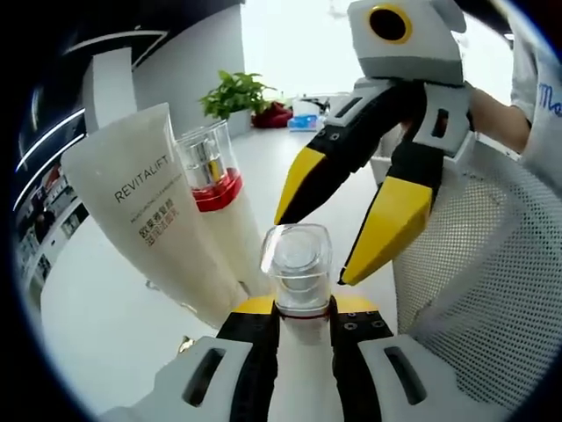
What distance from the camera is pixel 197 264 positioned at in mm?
82

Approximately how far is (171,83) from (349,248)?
3.051 meters

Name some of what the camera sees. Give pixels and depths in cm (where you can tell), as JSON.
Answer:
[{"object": "white table", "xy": [97, 307]}, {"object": "white tube marked revitalift", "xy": [153, 215], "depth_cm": 5.9}, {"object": "white mesh basket", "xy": [466, 256]}, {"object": "clear square cap", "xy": [299, 266]}]

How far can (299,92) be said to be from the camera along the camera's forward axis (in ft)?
6.071

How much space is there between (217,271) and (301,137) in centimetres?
65.4

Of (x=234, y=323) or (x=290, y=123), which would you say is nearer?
(x=234, y=323)

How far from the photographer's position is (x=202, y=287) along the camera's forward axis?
0.085m

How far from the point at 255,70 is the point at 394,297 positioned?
2468mm

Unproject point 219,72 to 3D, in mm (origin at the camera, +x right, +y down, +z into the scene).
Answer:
(-431, -781, 719)

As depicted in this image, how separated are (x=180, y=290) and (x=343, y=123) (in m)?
0.125

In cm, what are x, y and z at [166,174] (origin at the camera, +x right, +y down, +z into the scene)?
(-5.9, -1.9, 6.7)

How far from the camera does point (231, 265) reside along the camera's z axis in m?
0.123

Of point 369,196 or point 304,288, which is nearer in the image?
point 304,288

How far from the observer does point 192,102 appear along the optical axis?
1.893m

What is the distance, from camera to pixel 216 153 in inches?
4.01

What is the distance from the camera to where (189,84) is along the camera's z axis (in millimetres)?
1731

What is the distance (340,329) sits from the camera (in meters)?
0.069
